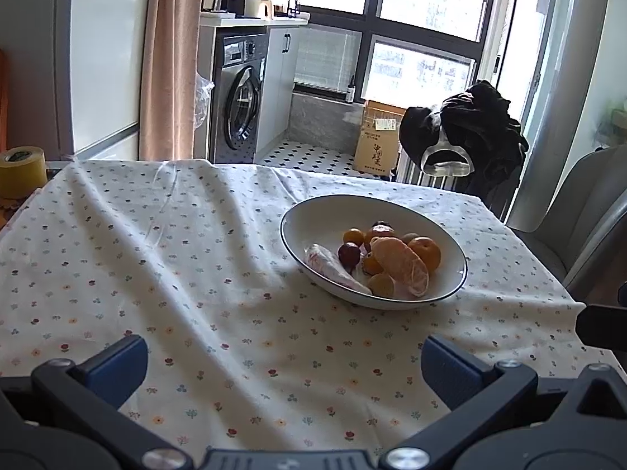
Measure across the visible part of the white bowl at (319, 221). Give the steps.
Physical span ≈ 20.4 cm
Opposite edges: (280, 225), (464, 280)
Span in pixels = sqrt((464 - 280)^2 + (280 - 225)^2) = 192 px
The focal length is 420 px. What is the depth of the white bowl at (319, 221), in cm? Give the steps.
Depth = focal length * physical span / span in pixels = 420 * 20.4 / 192 = 44.6 cm
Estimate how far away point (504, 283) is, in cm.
46.6
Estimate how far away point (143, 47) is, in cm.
115.6
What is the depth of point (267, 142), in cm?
264.0
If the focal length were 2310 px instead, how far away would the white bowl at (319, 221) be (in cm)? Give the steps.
Depth = focal length * physical span / span in pixels = 2310 * 20.4 / 192 = 245.4 cm
